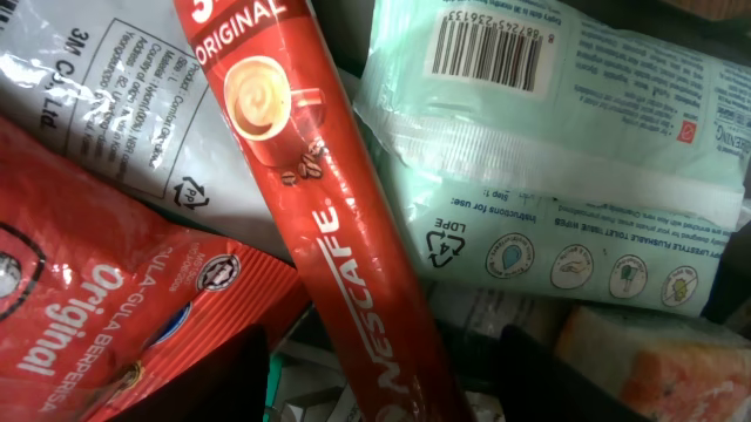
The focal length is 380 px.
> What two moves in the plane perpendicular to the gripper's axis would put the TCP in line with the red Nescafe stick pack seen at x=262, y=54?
2.1 centimetres left, 6.7 centimetres up
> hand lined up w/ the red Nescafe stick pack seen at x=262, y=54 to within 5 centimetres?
no
